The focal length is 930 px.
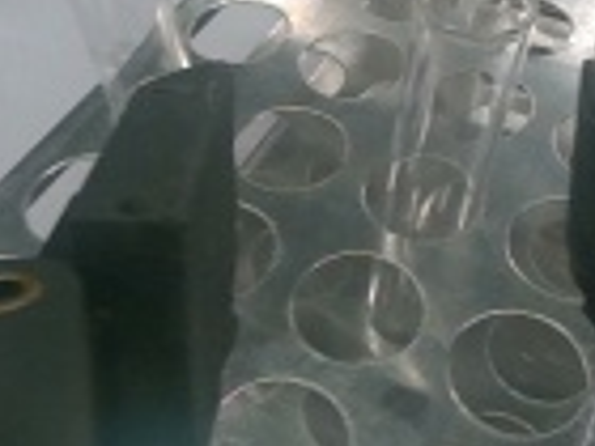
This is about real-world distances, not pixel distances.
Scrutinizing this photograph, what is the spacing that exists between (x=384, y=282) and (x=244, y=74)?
0.05 m

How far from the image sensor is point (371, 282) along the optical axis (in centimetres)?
13.6

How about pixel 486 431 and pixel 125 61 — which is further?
pixel 125 61

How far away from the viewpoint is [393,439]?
0.12 metres

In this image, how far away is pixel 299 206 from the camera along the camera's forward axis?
0.15 meters

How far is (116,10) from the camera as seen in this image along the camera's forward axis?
0.14 metres

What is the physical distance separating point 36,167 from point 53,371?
95 mm

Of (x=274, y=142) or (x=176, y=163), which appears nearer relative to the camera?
(x=176, y=163)

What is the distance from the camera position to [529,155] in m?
0.15

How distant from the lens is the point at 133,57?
142 millimetres

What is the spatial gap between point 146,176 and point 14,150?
190 mm

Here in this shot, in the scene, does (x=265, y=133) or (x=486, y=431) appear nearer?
(x=486, y=431)

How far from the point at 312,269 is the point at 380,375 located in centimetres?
2.0

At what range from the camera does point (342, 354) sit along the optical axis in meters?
0.13

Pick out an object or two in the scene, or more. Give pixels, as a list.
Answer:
- glass tube (456, 95)

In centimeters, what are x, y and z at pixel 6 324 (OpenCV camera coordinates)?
(-2.1, 0.7, 6.8)

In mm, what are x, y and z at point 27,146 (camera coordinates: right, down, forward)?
(-75, -22, 259)

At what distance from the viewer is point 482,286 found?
0.441 ft
